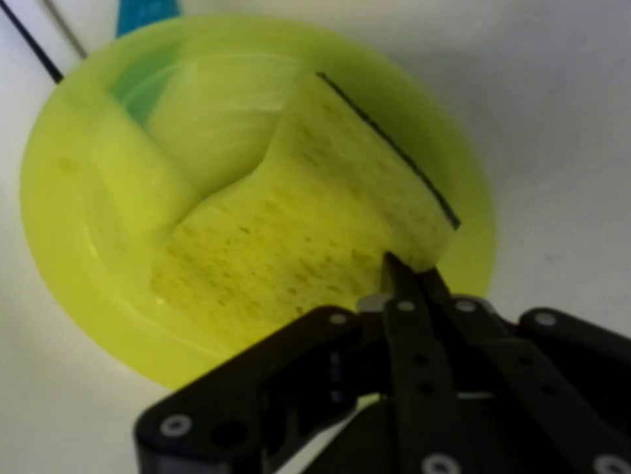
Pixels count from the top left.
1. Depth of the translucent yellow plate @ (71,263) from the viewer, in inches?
Around 8.5 inches
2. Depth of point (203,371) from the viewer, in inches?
Around 9.4 inches
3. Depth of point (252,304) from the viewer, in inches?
Around 7.6 inches
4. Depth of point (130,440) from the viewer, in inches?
Around 3.1 inches
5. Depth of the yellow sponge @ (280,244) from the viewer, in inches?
Around 6.9 inches
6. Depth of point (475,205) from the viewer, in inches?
Around 7.6 inches
